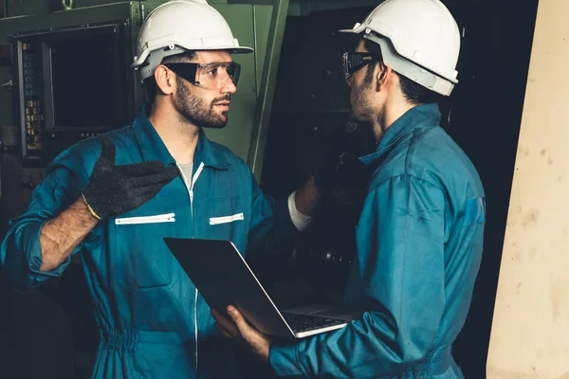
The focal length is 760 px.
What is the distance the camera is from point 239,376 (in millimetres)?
2174

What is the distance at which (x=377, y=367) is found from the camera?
5.05ft

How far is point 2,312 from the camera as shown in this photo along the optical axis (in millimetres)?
2895

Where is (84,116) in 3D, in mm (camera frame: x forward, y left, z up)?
(2529, 661, 243)

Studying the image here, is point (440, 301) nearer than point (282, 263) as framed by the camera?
Yes

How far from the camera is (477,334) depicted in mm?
2094

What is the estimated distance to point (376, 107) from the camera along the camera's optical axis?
1.77m

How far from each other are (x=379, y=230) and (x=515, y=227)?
21.4 inches

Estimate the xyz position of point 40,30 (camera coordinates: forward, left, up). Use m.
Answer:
(2.58, 0.82, 0.54)

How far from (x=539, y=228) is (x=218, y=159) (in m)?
0.87

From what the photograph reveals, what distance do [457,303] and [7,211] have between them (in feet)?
5.98

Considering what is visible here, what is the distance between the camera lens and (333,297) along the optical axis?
2285 mm

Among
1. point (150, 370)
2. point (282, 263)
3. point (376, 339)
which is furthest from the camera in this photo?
point (282, 263)

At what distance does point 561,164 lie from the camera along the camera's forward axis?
73.8 inches

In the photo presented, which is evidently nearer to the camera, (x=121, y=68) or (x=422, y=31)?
(x=422, y=31)

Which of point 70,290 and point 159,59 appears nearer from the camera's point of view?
point 159,59

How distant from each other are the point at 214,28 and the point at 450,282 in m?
1.00

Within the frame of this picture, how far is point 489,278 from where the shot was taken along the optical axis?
2.07 meters

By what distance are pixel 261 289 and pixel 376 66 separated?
0.61 metres

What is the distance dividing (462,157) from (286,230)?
697mm

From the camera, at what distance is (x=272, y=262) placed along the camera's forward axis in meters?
2.32

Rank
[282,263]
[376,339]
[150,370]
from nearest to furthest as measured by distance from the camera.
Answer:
[376,339] < [150,370] < [282,263]

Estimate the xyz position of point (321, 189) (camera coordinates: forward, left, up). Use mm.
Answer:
(2178, -107, 1)
